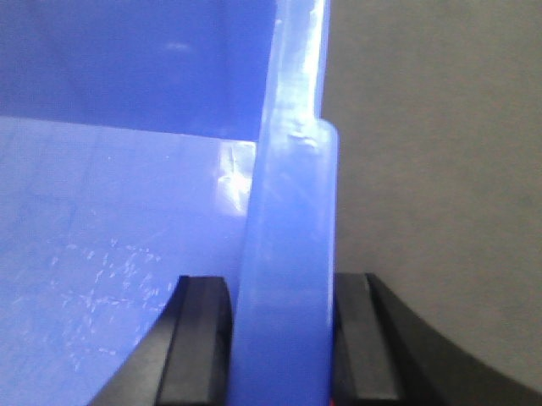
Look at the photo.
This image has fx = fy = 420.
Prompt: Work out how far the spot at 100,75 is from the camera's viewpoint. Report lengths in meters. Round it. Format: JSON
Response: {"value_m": 0.25}

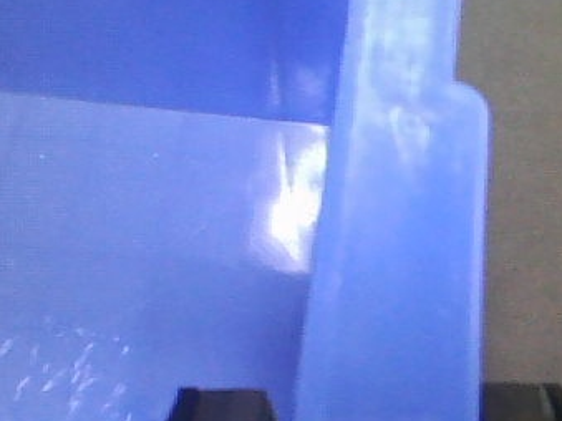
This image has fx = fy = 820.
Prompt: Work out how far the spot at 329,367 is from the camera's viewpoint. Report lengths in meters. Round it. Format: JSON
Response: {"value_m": 0.09}

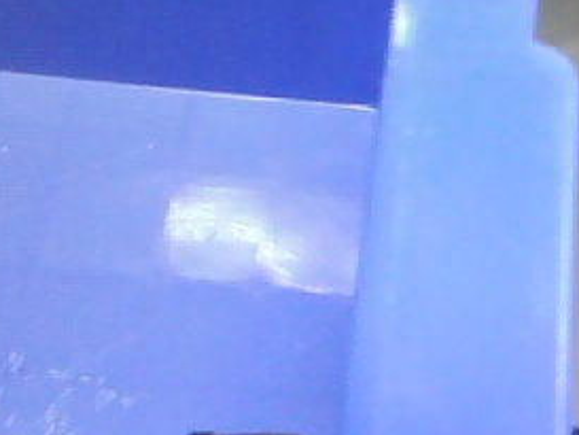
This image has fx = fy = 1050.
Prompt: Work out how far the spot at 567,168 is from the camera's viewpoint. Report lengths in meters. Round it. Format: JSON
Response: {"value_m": 0.11}

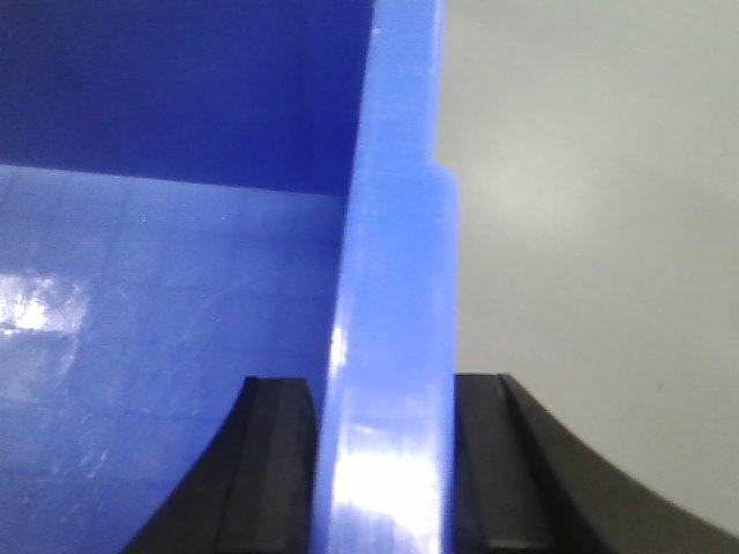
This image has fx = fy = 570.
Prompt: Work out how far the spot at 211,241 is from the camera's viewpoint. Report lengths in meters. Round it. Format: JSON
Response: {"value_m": 0.28}

